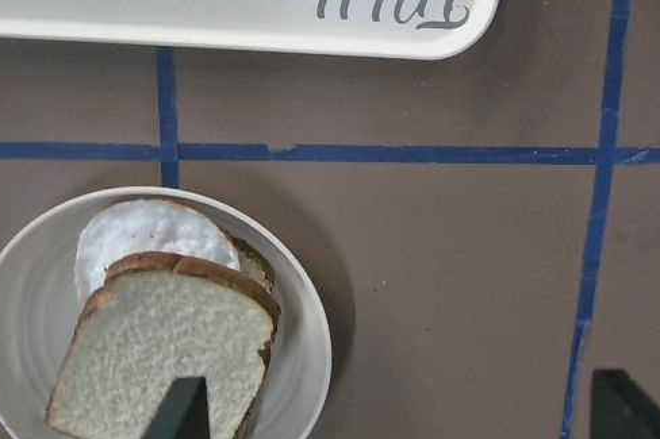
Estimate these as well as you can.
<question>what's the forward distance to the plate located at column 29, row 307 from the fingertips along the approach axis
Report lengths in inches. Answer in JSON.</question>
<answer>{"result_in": 7.9}</answer>
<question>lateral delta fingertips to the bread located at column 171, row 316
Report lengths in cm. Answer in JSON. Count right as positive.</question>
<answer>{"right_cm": -10.5}</answer>
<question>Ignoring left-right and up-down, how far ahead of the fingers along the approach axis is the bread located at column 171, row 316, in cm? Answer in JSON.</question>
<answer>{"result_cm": 16.2}</answer>
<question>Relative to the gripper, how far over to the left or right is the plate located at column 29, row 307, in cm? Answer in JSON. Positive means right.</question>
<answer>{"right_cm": -19.9}</answer>
